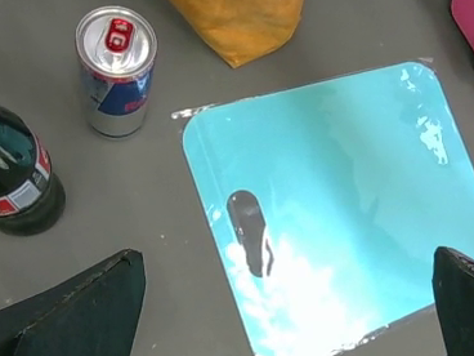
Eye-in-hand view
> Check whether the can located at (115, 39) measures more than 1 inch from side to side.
Yes.
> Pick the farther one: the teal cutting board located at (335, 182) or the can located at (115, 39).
teal cutting board
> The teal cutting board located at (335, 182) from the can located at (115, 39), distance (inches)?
10.1
